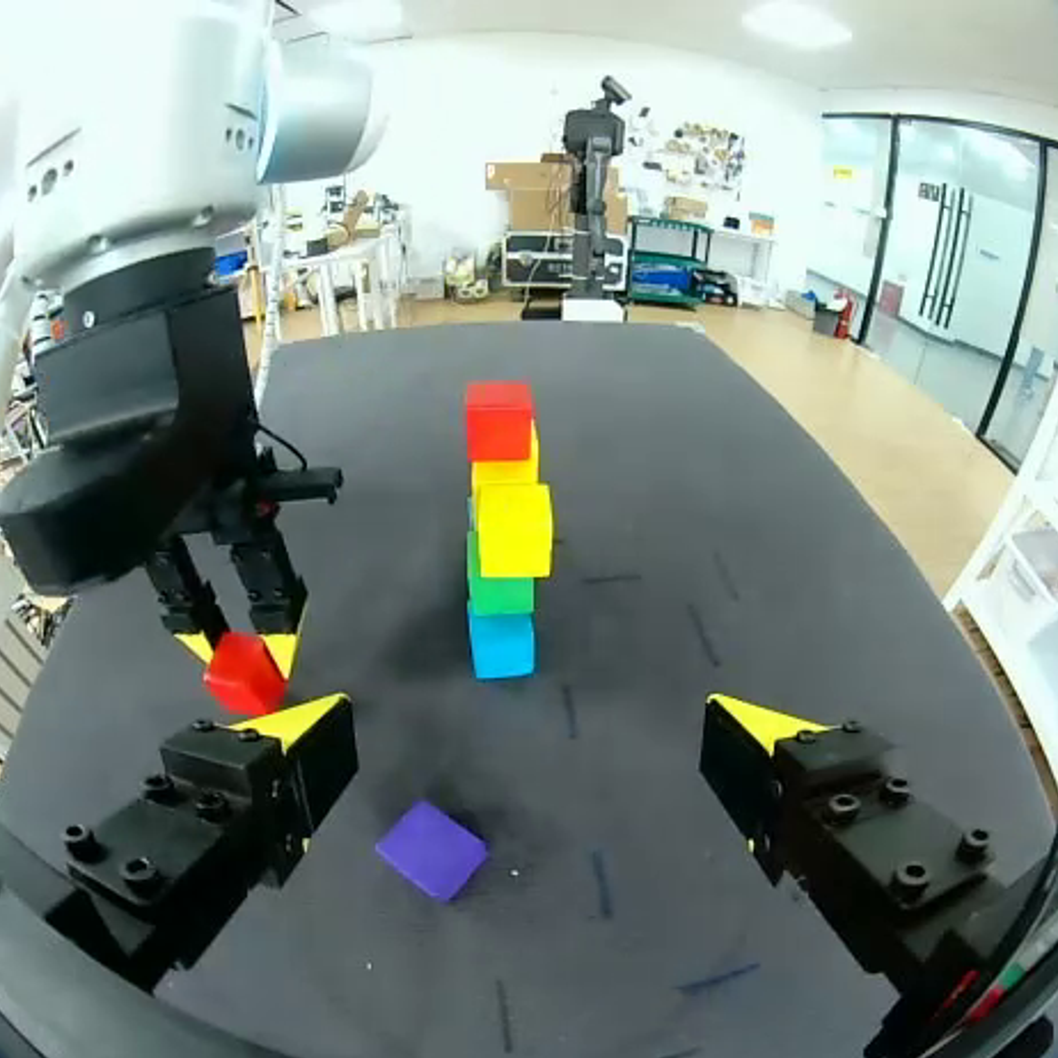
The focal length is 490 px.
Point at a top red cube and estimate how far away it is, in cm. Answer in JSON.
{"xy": [498, 422], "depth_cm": 21.7}
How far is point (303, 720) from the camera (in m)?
0.084
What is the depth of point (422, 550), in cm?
31.1
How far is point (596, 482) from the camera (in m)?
0.375
